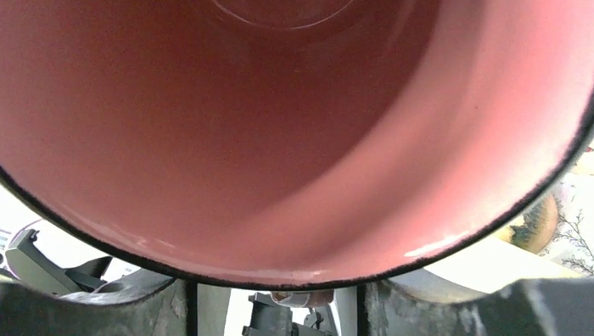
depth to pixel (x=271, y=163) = 0.10m.
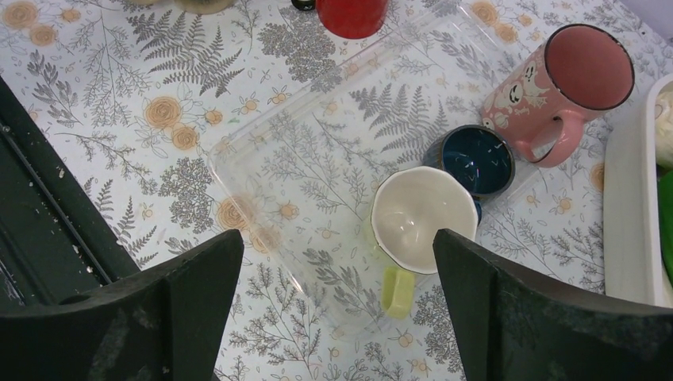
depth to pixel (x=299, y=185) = 0.38m.
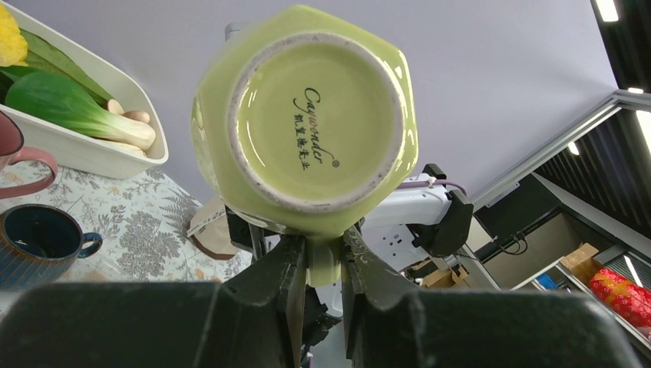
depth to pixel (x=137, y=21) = 0.65m.
